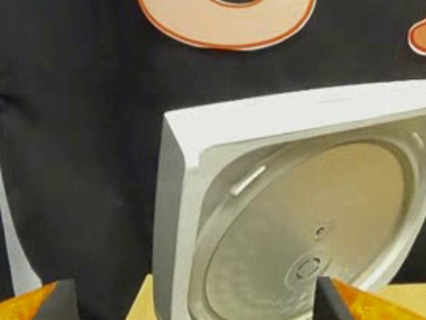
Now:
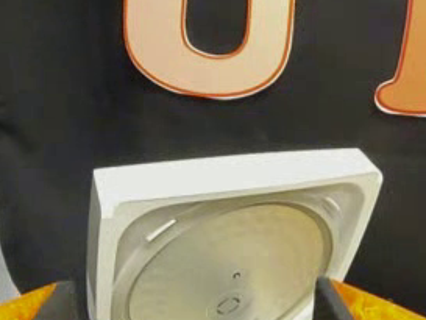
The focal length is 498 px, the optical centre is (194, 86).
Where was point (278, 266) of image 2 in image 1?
[361, 217]
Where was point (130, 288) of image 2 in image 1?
[211, 253]
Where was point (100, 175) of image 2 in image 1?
[174, 118]
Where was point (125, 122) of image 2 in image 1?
[141, 83]
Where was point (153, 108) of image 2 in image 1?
[171, 66]
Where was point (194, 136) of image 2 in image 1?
[219, 94]
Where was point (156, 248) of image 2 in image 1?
[241, 202]
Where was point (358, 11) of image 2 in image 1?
out of view
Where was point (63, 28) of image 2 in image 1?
out of view
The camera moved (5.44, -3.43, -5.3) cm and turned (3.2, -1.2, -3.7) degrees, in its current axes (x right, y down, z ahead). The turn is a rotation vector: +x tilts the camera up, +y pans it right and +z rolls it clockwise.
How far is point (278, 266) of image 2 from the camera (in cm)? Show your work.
Same point in image 1: (361, 217)
Lens distortion: too large to triangulate
Depth ≈ 39.5 cm
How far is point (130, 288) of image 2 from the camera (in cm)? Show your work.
Same point in image 1: (211, 253)
Lens distortion: too large to triangulate
Depth ≈ 33.9 cm
